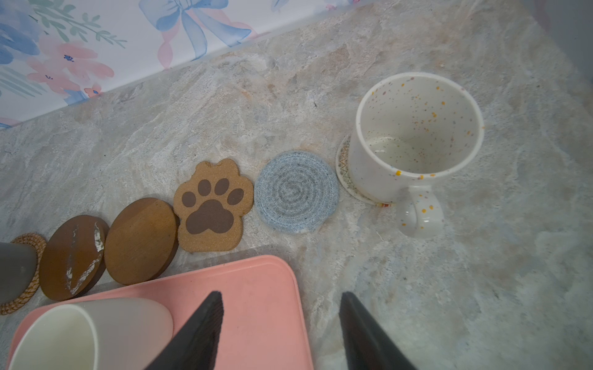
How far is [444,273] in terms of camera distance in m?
0.211

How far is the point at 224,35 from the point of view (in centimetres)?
39.3

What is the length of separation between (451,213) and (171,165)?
1.227 ft

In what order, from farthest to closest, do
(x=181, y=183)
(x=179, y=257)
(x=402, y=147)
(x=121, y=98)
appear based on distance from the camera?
(x=121, y=98) → (x=181, y=183) → (x=179, y=257) → (x=402, y=147)

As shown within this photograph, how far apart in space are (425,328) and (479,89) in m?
0.275

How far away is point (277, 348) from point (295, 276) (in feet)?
0.225

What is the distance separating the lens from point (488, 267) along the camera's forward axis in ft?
0.674

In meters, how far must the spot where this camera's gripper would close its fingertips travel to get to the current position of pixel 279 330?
0.159

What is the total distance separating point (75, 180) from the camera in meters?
0.356

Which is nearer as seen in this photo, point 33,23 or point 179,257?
point 179,257

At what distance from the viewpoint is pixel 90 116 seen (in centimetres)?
40.2

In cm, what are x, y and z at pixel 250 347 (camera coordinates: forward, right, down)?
(22.2, -3.2, 16.3)

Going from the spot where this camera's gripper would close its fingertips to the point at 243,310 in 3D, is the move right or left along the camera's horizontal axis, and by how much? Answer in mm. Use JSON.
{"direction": "left", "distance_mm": 40}

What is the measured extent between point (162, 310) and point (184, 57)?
0.414 m

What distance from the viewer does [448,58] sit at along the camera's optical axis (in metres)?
0.286

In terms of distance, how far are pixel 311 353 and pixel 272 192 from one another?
168 mm

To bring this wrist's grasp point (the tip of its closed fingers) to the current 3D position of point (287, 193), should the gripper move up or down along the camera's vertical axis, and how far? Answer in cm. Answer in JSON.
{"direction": "up", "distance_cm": 3.9}

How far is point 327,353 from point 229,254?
14.6 centimetres

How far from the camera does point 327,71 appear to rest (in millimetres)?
322

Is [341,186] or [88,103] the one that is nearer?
[341,186]

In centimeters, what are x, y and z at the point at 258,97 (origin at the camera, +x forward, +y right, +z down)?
(33.3, -3.6, -13.1)

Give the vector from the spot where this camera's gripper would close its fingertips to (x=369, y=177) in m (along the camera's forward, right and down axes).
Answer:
(0.091, 0.080, -0.056)

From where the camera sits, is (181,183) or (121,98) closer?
(181,183)

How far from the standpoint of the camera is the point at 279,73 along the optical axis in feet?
1.113

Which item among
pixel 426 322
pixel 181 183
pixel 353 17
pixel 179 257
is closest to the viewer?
pixel 426 322

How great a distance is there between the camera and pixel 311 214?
0.824 feet

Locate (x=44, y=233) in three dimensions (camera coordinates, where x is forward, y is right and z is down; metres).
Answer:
(0.334, -0.378, 0.074)
